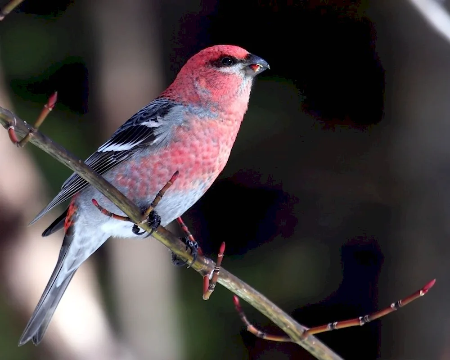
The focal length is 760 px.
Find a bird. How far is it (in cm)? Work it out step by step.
Location: (153, 162)
Edge pixels: (18, 344), (250, 54)
Apparent span = √((250 − 18)² + (344 − 54)²) = 371 px
Actual span ≈ 20.3 cm
Distance from the camera = focal length × actual span ÷ apparent span = 760 × 20.3 ÷ 371 = 41.6 cm
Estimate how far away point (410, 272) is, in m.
0.530
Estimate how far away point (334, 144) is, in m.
0.523
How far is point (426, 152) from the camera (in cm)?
52.8
